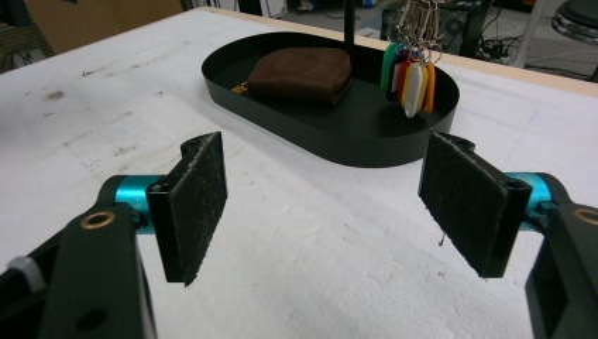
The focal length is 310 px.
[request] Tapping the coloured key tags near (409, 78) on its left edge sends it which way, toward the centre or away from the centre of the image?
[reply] Away from the centre.
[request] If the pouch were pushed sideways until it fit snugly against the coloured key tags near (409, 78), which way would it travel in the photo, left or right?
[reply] Right.
